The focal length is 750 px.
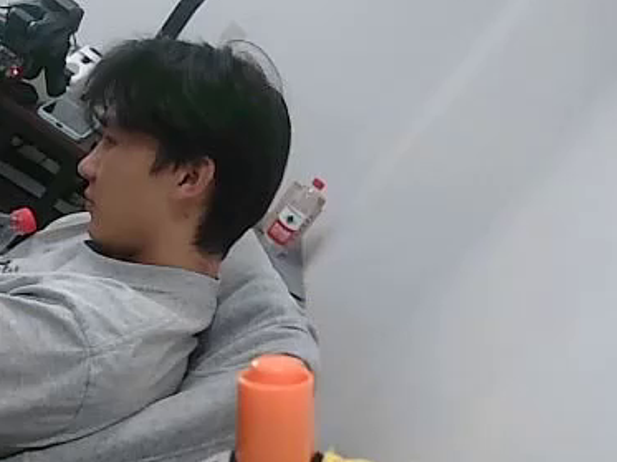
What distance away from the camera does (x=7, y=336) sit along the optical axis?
2.063 feet

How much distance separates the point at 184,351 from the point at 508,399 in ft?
1.866

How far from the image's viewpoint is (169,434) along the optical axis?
0.684 m

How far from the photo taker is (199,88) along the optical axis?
2.336 feet

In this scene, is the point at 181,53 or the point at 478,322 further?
the point at 478,322

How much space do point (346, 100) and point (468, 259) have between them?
631 mm

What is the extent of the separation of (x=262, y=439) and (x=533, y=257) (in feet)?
3.957

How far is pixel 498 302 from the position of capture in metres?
1.262

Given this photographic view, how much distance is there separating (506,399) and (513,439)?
7.2cm

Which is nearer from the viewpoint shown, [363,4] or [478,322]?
[478,322]

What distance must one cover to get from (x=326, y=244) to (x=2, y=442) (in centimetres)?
129.6

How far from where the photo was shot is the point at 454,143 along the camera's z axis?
1.693m

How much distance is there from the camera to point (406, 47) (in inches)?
72.74

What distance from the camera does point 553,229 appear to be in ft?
4.166

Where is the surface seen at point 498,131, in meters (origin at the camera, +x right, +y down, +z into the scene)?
(0.399, -0.208, 1.594)

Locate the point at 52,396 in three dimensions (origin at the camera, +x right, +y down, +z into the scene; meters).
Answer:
(-0.221, 0.143, 0.640)

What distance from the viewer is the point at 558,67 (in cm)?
156.3

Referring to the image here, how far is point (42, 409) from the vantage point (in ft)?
2.105

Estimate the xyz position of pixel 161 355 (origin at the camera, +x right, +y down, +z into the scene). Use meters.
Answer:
(-0.141, 0.119, 0.712)

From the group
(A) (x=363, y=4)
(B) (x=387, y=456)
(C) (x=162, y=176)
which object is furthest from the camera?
(A) (x=363, y=4)

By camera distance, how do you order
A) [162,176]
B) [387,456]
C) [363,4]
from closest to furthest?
[162,176], [387,456], [363,4]

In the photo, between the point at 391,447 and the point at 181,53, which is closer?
the point at 181,53

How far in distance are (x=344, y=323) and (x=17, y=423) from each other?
1.028 m
